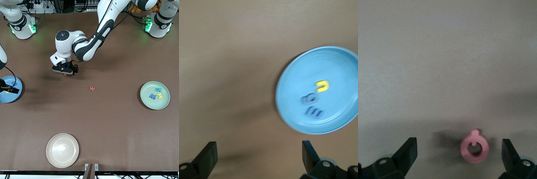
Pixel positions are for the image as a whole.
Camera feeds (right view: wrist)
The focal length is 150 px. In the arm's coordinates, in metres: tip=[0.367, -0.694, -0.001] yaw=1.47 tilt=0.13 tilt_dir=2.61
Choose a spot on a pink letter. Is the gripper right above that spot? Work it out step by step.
Pink letter: at (475, 148)
Going straight down, the gripper lands at: (459, 145)
Error right in the image ≈ 0.019 m
Error up in the image ≈ -0.007 m
Image right, in the arm's axes = (cos(yaw), sin(yaw)) = (cos(1.47), sin(1.47)) = (0.101, 0.995)
Image up, in the arm's axes = (-sin(yaw), cos(yaw)) = (-0.995, 0.101)
Move = error right × image right + error up × image up = 0.019 × (0.101, 0.995) + (-0.007) × (-0.995, 0.101) = (0.009, 0.018) m
Target = tip + move = (0.367, -0.694) + (0.009, 0.018) = (0.376, -0.676) m
Distance to move = √(0.009² + 0.018²) = 0.02012 m
Lined up (within 0.02 m)? 0.02012 ≥ 0.02, so no
